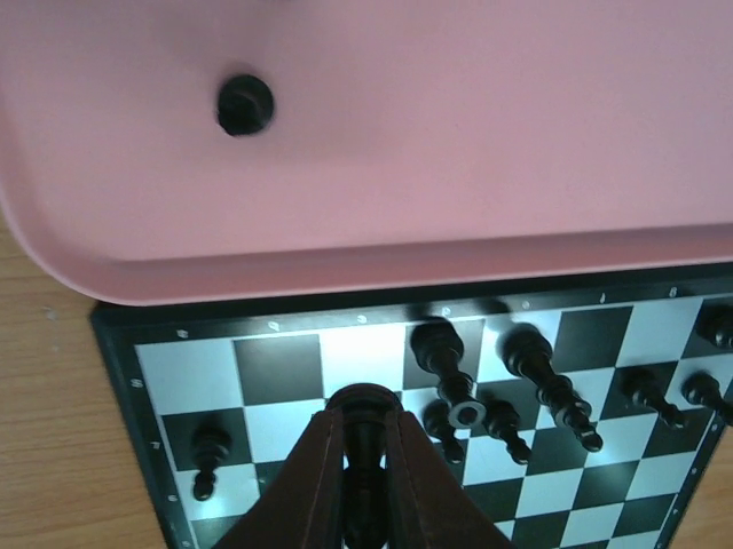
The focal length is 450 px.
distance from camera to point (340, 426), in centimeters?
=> Its depth is about 8.5 centimeters.
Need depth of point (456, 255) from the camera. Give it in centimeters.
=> It's about 16.8 centimeters away.
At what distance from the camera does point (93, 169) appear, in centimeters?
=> That's 14.1 centimeters.
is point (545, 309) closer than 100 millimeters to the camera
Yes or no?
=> no
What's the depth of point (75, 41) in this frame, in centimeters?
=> Depth: 12.5 centimeters.
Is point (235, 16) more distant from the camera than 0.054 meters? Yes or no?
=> yes
